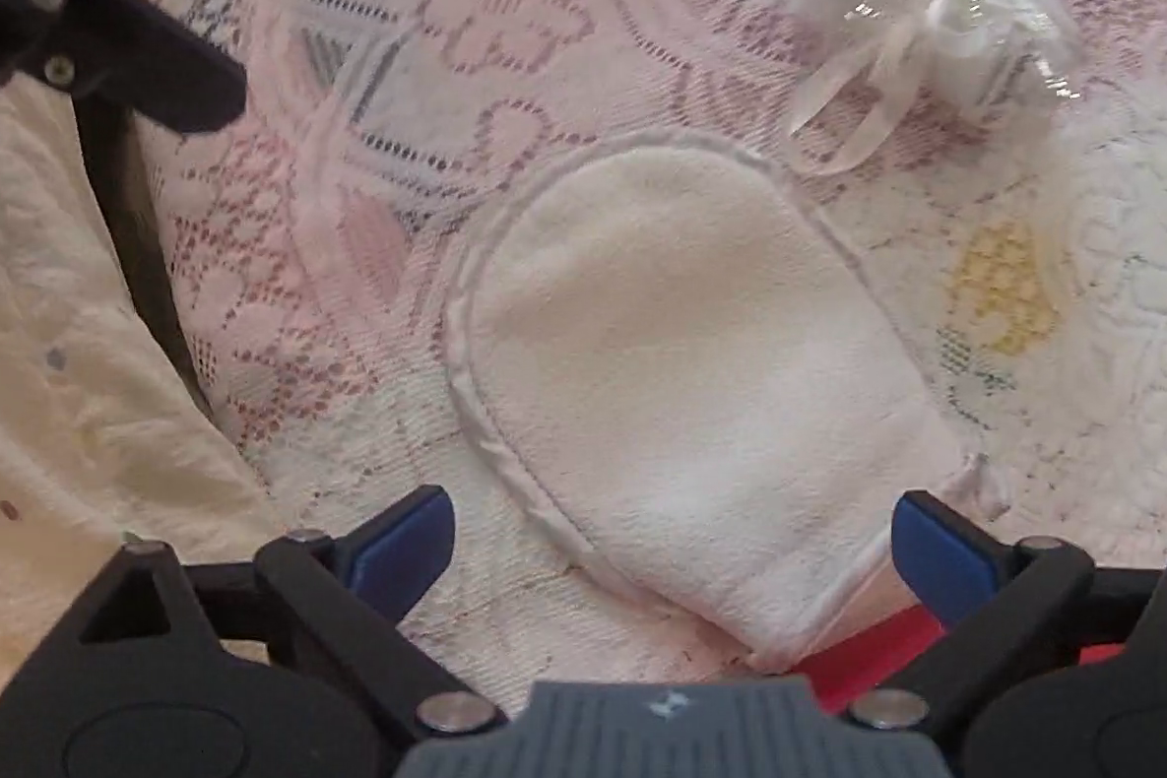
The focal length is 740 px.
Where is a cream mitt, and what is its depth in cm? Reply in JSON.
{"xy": [686, 388], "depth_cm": 21.0}
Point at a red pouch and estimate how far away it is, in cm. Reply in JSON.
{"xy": [869, 644], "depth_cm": 20.4}
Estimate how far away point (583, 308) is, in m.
0.21
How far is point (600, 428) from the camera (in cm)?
20.4
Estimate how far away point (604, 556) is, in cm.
19.7
